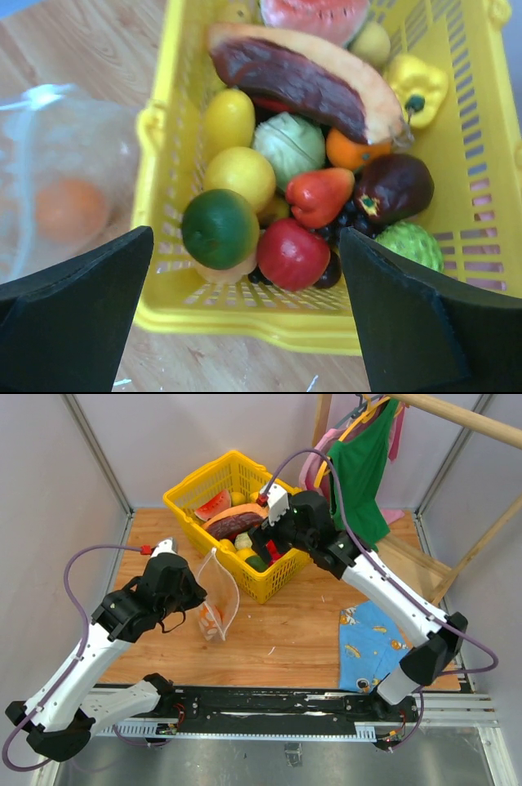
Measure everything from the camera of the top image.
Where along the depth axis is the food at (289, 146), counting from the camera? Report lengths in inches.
Approx. 14.4 in.

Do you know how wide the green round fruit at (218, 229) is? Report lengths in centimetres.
Approx. 7.1 cm.

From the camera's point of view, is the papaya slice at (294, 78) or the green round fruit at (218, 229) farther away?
The papaya slice.

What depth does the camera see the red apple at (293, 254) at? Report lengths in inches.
Approx. 13.2 in.

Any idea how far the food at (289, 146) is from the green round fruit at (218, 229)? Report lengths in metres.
Approx. 0.142 m.

